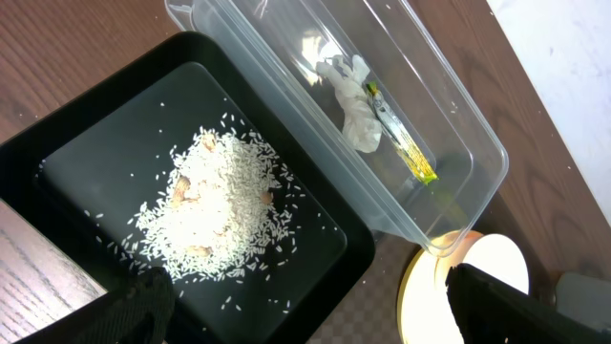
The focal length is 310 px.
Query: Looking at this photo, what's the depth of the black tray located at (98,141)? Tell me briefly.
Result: Around 25.7 cm.
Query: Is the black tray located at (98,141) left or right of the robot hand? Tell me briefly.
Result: Looks like left.
